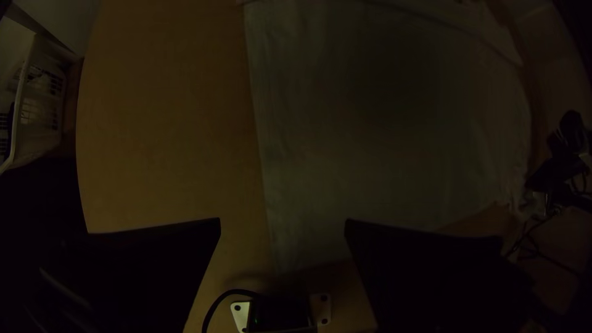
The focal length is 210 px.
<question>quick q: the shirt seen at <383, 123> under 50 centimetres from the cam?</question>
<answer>Yes</answer>
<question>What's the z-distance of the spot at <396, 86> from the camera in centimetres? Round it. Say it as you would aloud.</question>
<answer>Twenty-one centimetres</answer>
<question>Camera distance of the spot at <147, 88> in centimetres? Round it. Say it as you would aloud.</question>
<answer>Twenty centimetres</answer>
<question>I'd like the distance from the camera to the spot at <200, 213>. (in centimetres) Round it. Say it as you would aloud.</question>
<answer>Twenty centimetres</answer>
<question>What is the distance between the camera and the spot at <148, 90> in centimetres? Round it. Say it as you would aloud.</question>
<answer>Twenty centimetres</answer>
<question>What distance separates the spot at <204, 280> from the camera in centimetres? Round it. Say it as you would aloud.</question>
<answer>Twenty centimetres</answer>
